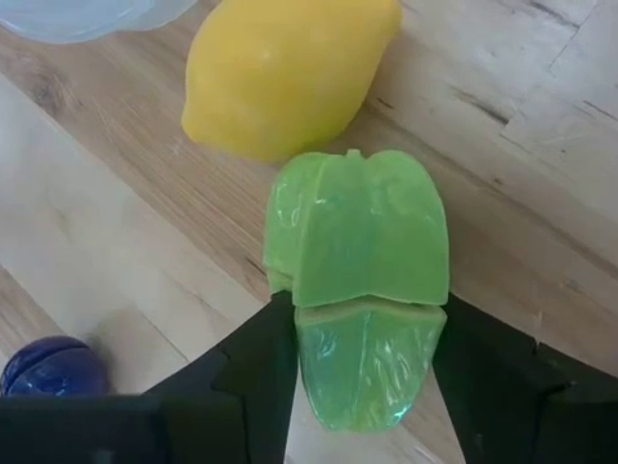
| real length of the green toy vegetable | 0.06 m. |
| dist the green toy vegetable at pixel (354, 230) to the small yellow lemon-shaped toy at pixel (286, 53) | 0.04 m. |
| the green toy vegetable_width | 0.03 m. |
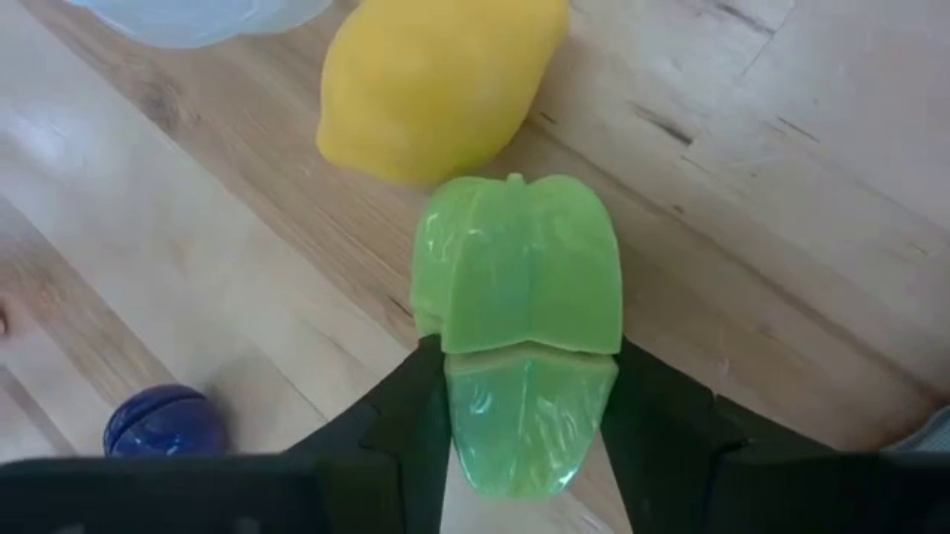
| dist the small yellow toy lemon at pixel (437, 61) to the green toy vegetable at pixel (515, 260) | 0.04 m. |
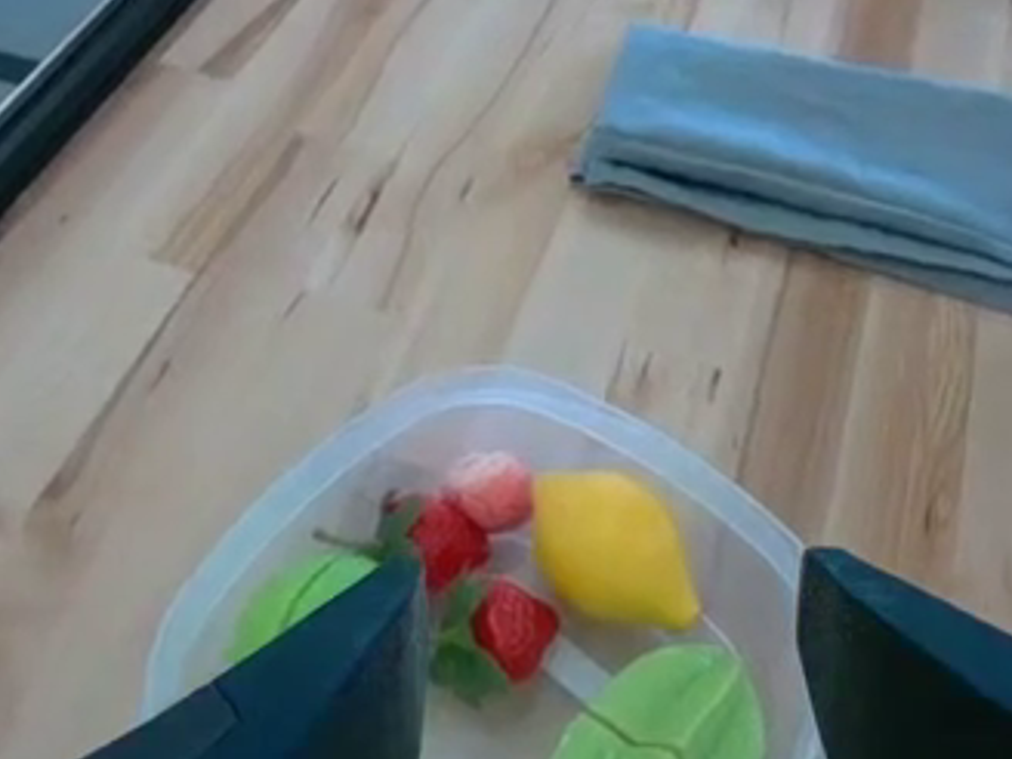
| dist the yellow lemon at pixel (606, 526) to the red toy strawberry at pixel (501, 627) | 0.04 m. |
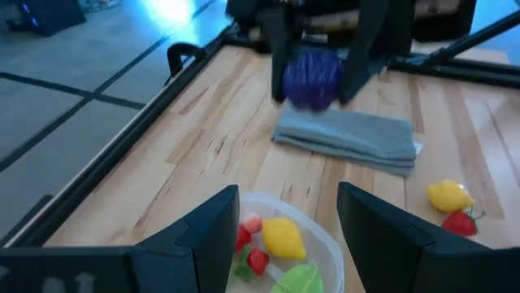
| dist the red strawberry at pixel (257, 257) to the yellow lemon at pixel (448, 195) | 0.27 m. |
